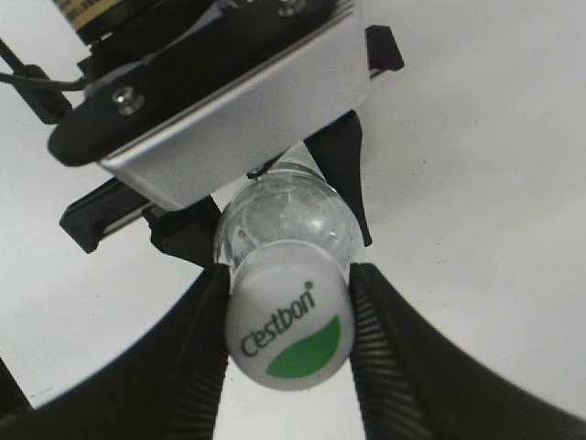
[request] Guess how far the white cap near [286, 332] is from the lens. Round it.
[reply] 10 cm
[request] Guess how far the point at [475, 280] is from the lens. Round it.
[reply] 28 cm
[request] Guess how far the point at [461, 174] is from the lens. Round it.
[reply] 27 cm
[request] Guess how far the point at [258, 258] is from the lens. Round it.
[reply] 10 cm
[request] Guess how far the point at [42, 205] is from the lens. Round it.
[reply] 28 cm
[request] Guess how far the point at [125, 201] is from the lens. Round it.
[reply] 18 cm
